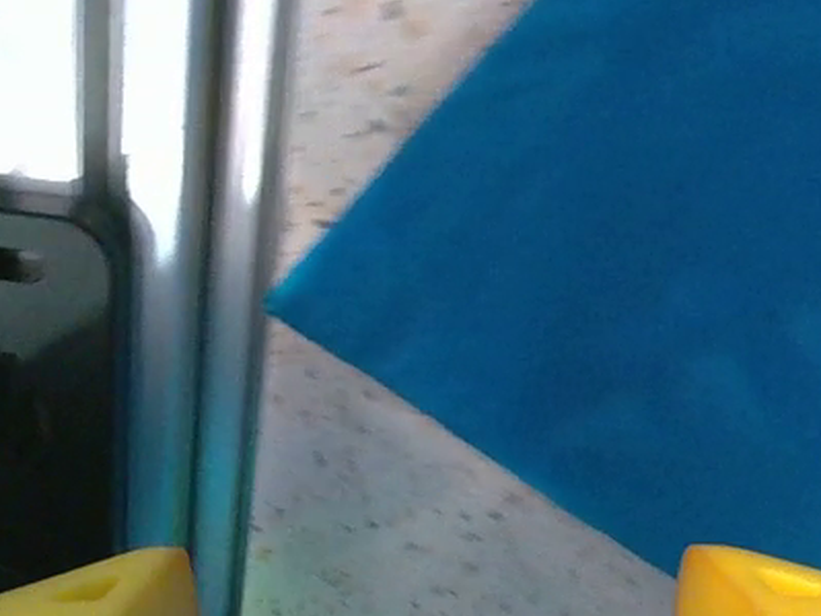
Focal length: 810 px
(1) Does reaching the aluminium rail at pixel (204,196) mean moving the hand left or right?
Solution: left
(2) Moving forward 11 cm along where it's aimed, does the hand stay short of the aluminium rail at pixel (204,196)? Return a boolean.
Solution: false
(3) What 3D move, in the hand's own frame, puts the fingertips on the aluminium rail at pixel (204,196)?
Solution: left: 4.1 cm; up: 2.2 cm; forward: 6.9 cm
